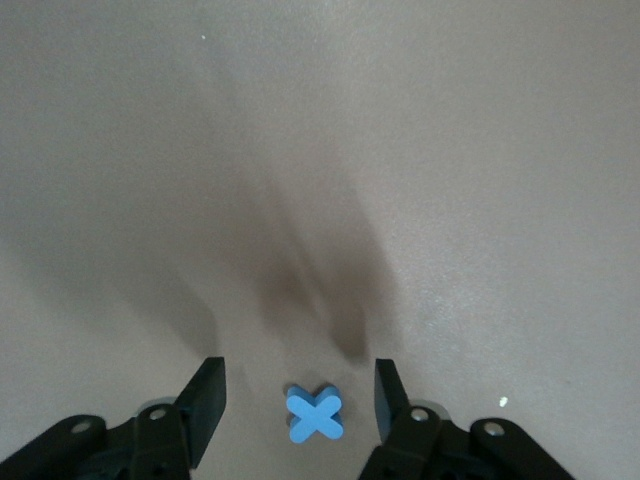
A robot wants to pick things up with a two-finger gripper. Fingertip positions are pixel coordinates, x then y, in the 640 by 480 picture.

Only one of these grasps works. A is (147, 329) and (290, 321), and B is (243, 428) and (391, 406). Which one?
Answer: B

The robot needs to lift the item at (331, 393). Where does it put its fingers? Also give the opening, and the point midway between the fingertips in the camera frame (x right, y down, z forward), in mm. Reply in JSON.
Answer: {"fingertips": [[259, 361], [368, 455]], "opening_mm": 68, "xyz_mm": [-3, 74, 173]}

